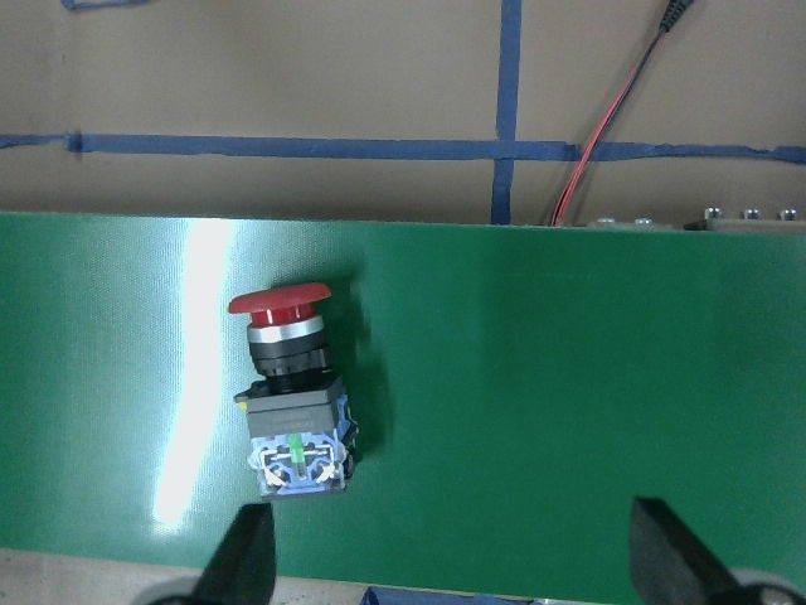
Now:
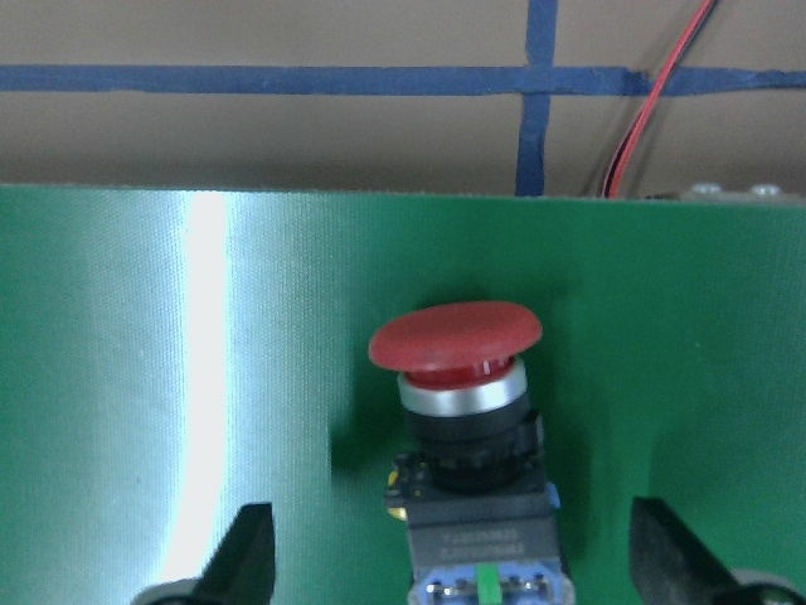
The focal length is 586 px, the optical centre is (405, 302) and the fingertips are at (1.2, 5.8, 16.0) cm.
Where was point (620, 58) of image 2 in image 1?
[561, 136]
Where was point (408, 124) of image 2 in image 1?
[413, 179]
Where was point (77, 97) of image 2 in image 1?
[174, 158]
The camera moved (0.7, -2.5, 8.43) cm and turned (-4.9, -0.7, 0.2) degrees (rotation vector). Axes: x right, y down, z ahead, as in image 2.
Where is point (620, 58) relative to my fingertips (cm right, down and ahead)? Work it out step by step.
Same point in image 1: (561, 136)
Lens distortion: small
Corrected for the turn = (561, 136) rotated by (4.9, 0.7, -0.2) degrees = (573, 79)
Parallax in x = 573 − 620 = -47 px
Pixels from centre = 573 − 405 = 168 px
Depth = (focal length × move right − pixels from centre × move ahead) / parallax = (586 × 0.7 − 168 × 8.43) / (-47) = (410.2 − 1416.24) / (-47) = -1006.04 / (-47) = 21.4 cm
Right of the camera = (x − centre x) × depth / focal length = (620 − 405) × 21.4 / 586 = 7.9 cm
Down from the camera = (y − centre y) × depth / focal length = (58 − 302) × 21.4 / 586 = -8.9 cm
From the fingertips = (right, down, depth) − fingertips = (7.9, -8.9, 21.4) − (1.2, 5.8, 16.0) = (6.7, -14.7, 5.4) cm
Would the fingertips close on that exact spot? no
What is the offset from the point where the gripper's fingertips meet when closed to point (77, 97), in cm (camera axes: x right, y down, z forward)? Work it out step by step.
Same point in image 1: (174, 158)
Lens distortion: small
Corrected for the turn = (174, 158) rotated by (4.9, 0.7, -0.2) degrees = (176, 105)
Parallax in x = 176 − 77 = 99 px
Pixels from centre = 176 − 405 = -229 px
Depth = (focal length × move right − pixels from centre × move ahead) / parallax = (586 × 0.7 − (-229) × 8.43) / 99 = (410.2 − (-1930.47)) / 99 = 2340.67 / 99 = 23.6 cm
Right of the camera = (x − centre x) × depth / focal length = (77 − 405) × 23.6 / 586 = -13.2 cm
Down from the camera = (y − centre y) × depth / focal length = (97 − 302) × 23.6 / 586 = -8.3 cm
From the fingertips = (right, down, depth) − fingertips = (-13.2, -8.3, 23.6) − (1.2, 5.8, 16.0) = (-14.4, -14.1, 7.6) cm
Would the fingertips close on that exact spot? no
